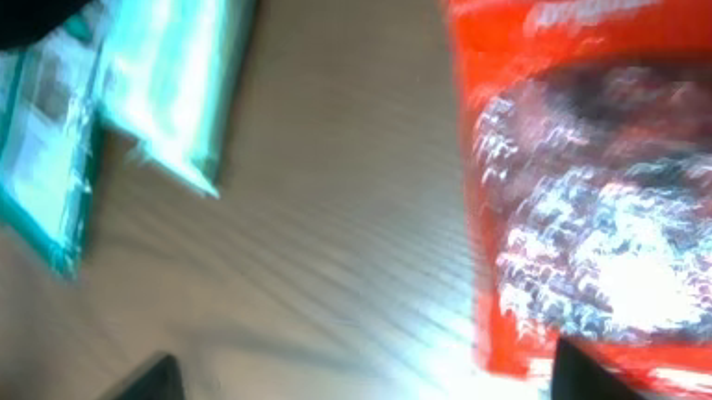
**Question:** Starting at the camera, which would the arm touch after the shorter straight move, the green packet near (19, 149) or the red pack?
**Answer:** The red pack.

**Question:** If the green packet near (19, 149) tows the pale green pouch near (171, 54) behind it, which way is the pair heading in the image, left or right?
**Answer:** Left.

**Question:** Say someone nudges the red pack straight away from the middle of the picture. Would it slide right or left?
**Answer:** Right.

**Question:** If the pale green pouch should be pushed toward the green packet near (19, 149), do the fingers go on its left or right side in the camera image?
**Answer:** Right.

**Question:** If they were exactly equal in size, which would fill less of the frame: the green packet near (19, 149) or the red pack?
**Answer:** The green packet.

